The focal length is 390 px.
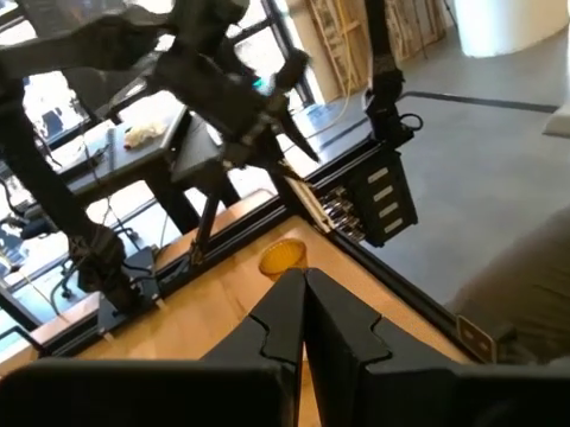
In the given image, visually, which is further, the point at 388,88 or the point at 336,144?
the point at 336,144

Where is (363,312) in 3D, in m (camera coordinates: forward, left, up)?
(0.077, -0.016, -0.020)

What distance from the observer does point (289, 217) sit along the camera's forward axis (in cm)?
74.9

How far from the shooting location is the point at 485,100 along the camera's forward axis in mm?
2580

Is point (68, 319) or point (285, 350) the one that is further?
point (68, 319)

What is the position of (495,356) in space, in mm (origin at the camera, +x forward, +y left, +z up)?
(356, -191, -130)

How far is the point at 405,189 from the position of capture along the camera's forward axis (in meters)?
0.811

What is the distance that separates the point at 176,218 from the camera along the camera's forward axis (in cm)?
108.3

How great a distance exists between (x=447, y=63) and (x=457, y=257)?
2352 millimetres

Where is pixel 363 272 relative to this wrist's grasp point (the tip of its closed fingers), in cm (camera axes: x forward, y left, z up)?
(45.0, -10.9, -6.5)

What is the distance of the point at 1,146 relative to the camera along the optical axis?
1.642 feet

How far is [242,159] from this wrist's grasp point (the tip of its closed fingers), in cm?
34.7

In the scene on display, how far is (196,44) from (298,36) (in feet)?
10.769

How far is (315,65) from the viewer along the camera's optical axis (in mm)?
3521

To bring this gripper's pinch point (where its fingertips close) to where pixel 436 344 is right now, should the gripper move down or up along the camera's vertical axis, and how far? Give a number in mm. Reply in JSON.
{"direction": "down", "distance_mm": 125}

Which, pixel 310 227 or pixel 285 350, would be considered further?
pixel 310 227

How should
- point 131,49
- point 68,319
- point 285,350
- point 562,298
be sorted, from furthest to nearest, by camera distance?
point 68,319 > point 562,298 > point 131,49 > point 285,350

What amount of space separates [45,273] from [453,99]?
127.13 inches

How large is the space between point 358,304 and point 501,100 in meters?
2.855

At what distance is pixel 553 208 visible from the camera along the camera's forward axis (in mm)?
1622

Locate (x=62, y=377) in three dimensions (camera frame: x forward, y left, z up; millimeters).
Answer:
(34, 21, -15)

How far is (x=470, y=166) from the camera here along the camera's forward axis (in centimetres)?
207.8

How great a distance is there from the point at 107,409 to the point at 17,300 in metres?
2.526

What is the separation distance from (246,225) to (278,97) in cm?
37.0

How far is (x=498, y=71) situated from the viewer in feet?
9.285

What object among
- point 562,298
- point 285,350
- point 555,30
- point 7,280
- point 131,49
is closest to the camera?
point 285,350

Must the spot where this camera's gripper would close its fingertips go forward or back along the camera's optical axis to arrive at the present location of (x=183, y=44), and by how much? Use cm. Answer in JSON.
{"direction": "forward", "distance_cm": 29.8}
